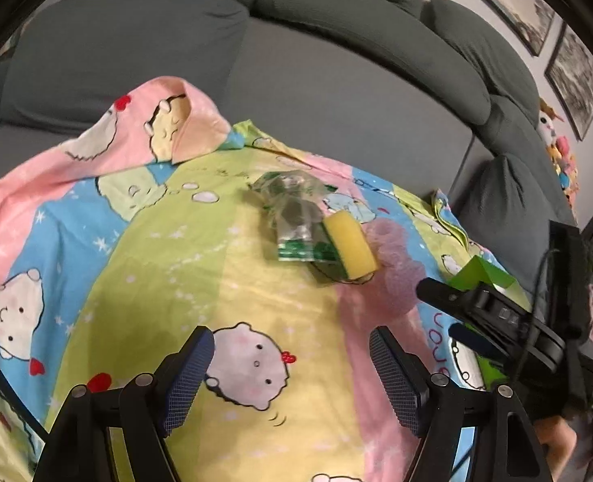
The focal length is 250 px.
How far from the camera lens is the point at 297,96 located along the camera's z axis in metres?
0.532

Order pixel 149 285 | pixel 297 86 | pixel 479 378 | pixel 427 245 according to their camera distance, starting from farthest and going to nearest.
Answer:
pixel 297 86, pixel 427 245, pixel 479 378, pixel 149 285

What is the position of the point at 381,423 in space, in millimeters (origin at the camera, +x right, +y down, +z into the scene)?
(74, 151, 161)

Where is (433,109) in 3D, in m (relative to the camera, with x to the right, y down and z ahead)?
(0.386, -0.379, 0.563)

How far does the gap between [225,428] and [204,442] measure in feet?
0.060

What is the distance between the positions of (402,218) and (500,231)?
0.376m

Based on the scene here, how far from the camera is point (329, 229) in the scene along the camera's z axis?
0.770 ft

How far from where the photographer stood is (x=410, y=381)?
2.51 inches

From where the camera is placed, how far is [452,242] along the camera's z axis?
52.8 centimetres

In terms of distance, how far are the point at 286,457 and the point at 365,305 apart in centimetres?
18.2

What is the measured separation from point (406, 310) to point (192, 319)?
8.74 inches

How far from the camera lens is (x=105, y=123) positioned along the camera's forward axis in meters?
0.221

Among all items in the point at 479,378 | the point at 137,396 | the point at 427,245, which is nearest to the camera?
the point at 137,396

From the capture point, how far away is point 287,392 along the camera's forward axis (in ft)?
0.540

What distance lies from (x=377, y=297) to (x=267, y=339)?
0.485ft

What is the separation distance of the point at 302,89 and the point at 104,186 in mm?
477

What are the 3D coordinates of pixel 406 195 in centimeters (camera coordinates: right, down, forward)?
(29.3, -12.5, 62.0)

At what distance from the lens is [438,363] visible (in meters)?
0.231

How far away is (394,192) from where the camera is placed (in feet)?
1.981

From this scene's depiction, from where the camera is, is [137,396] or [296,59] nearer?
[137,396]

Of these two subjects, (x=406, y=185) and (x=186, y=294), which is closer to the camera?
(x=186, y=294)

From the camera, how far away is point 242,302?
0.214 m

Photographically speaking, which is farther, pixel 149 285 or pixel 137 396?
pixel 149 285
